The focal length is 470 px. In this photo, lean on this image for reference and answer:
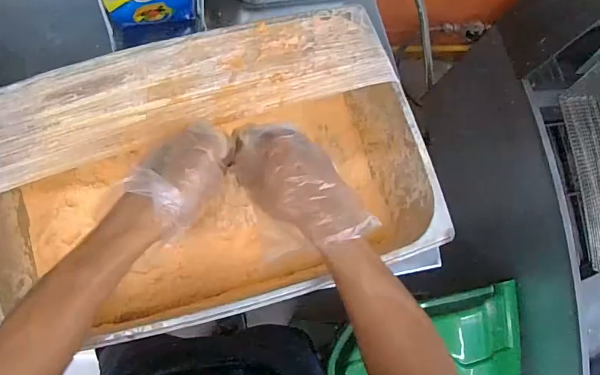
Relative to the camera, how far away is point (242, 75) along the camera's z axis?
20.94 inches

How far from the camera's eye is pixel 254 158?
447 millimetres

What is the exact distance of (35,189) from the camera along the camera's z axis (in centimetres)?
57.2

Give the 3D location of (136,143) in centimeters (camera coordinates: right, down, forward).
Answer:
(-17.9, -4.9, 49.1)

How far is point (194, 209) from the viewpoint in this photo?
1.338 ft

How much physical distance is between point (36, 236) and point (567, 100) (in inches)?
34.03

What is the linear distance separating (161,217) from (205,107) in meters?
0.175

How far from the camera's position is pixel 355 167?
0.672 m

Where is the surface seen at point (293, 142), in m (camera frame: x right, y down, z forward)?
(-0.006, -0.041, 0.433)

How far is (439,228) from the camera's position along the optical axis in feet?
1.725

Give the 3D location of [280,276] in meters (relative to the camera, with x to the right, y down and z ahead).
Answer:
(-0.025, 0.120, 0.626)

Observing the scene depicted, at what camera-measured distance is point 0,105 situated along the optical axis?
1.542ft

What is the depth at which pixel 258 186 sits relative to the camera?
44.3 centimetres

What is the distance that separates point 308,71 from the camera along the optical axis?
547 mm
